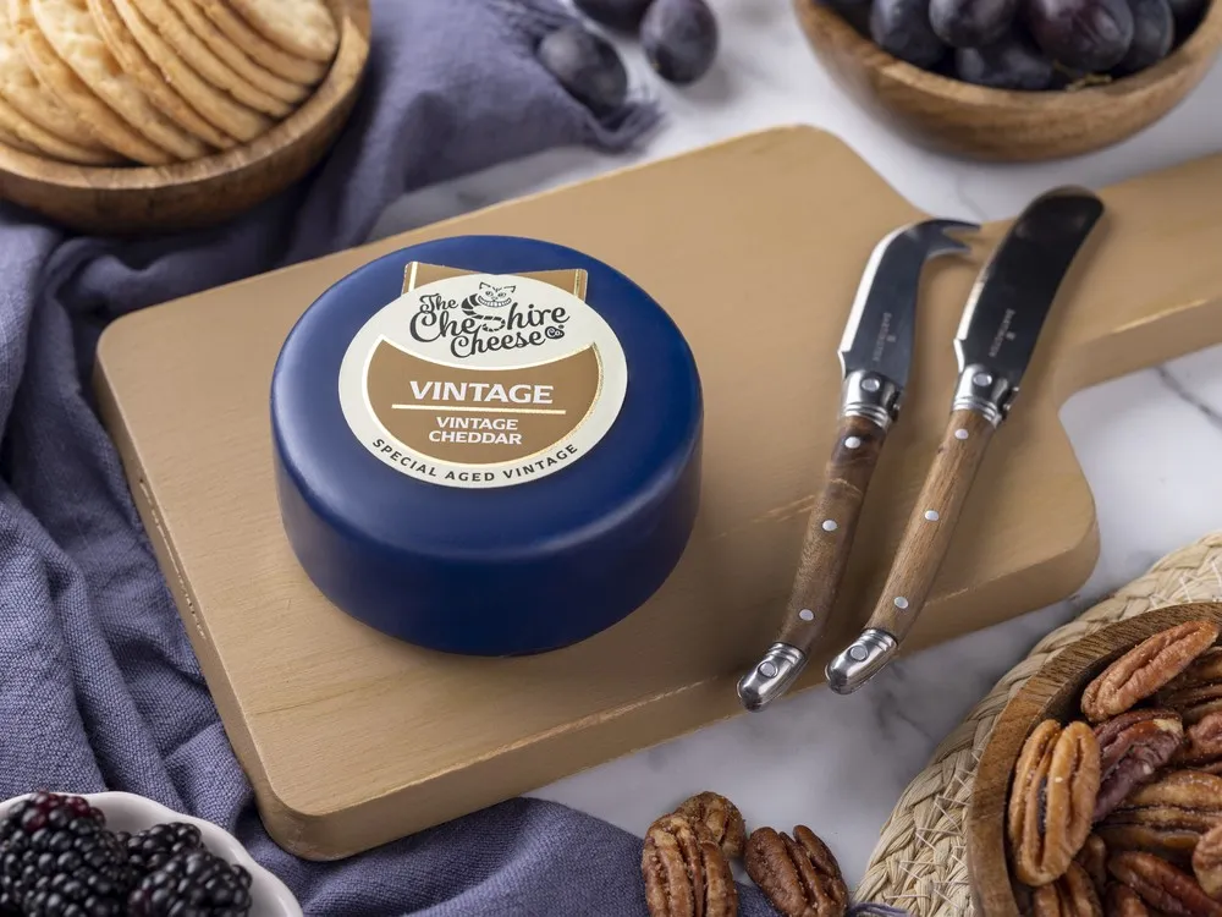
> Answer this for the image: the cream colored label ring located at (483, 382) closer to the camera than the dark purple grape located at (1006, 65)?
yes
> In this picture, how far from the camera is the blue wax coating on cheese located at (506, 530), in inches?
17.2 inches
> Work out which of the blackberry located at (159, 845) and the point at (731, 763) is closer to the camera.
the blackberry located at (159, 845)
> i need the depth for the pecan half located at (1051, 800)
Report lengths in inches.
16.1 inches
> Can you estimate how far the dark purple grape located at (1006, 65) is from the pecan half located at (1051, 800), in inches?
7.6 inches
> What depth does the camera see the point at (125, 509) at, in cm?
50.2 centimetres
